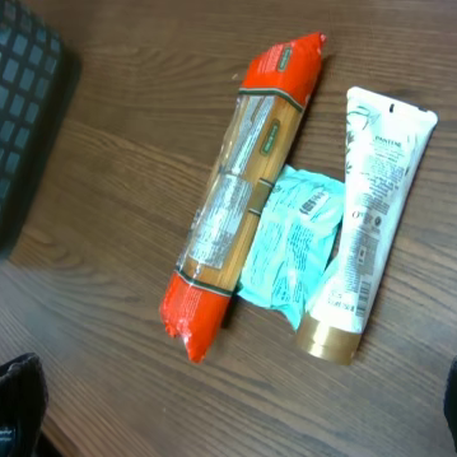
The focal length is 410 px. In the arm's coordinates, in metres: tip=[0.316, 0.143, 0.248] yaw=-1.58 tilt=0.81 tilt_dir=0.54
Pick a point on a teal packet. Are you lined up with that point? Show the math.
Teal packet: pixel (288, 257)
Where the gripper would land if lowered vertically: (403, 342)
Gap right in the picture ≈ -0.083 m
Gap up in the picture ≈ 0.067 m
Picture right, in the arm's axes = (cos(yaw), sin(yaw)) = (cos(-1.58), sin(-1.58)) = (-0.009, -1.000)
Picture up, in the arm's axes = (-sin(yaw), cos(yaw)) = (1.000, -0.009)
Move = gap right × picture right + gap up × picture up = -0.083 × (-0.009, -1.000) + 0.067 × (1.000, -0.009) = (0.068, 0.082) m
Target = tip + move = (0.316, 0.143) + (0.068, 0.082) = (0.384, 0.225) m
Length of the move = √(0.068² + 0.082²) = 0.107 m
Lined up (within 0.02 m)? 0.107 ≥ 0.02, so no
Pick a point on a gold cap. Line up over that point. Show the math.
Gold cap: pixel (330, 343)
Where the gripper would land if lowered vertically: (403, 342)
Gap right in the picture ≈ -0.046 m
Gap up in the picture ≈ 0.001 m
Picture right, in the arm's axes = (cos(yaw), sin(yaw)) = (cos(-1.58), sin(-1.58)) = (-0.009, -1.000)
Picture up, in the arm's axes = (-sin(yaw), cos(yaw)) = (1.000, -0.009)
Move = gap right × picture right + gap up × picture up = -0.046 × (-0.009, -1.000) + 0.001 × (1.000, -0.009) = (0.001, 0.046) m
Target = tip + move = (0.316, 0.143) + (0.001, 0.046) = (0.317, 0.189) m
Length of the move = √(0.001² + 0.046²) = 0.046 m
Lined up before moving (within 0.02 m)? 0.046 ≥ 0.02, so no
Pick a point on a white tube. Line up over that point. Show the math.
White tube: pixel (390, 126)
Where the gripper would land if lowered vertically: (403, 342)
Gap right in the picture ≈ 0.008 m, ignoring height (the point only appears left of the landing spot because of the viewpoint)
Gap up in the picture ≈ 0.161 m
Picture right, in the arm's axes = (cos(yaw), sin(yaw)) = (cos(-1.58), sin(-1.58)) = (-0.009, -1.000)
Picture up, in the arm's axes = (-sin(yaw), cos(yaw)) = (1.000, -0.009)
Move = gap right × picture right + gap up × picture up = 0.008 × (-0.009, -1.000) + 0.161 × (1.000, -0.009) = (0.161, -0.009) m
Target = tip + move = (0.316, 0.143) + (0.161, -0.009) = (0.477, 0.134) m
Length of the move = √(0.161² + (-0.009)²) = 0.161 m
Lined up before moving (within 0.02 m)? 0.161 ≥ 0.02, so no
